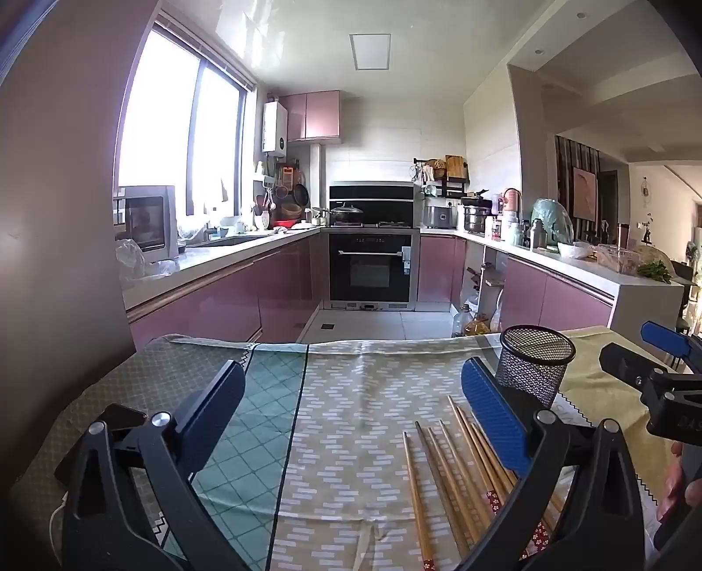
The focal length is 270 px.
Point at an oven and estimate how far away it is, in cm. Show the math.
Pixel: (374, 264)
Edges: (329, 267), (417, 270)
Size in the image = sqrt((417 - 329)**2 + (270 - 267)**2) = 88 px
Real size ~ 82.0 cm
Distance = focal length * real size / size in the image = 270 * 82.0 / 88 = 251.6 cm
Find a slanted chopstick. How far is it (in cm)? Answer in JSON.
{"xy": [420, 508], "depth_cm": 15.3}
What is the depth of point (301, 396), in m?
0.30
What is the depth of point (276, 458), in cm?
20.7
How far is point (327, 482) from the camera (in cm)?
18.5
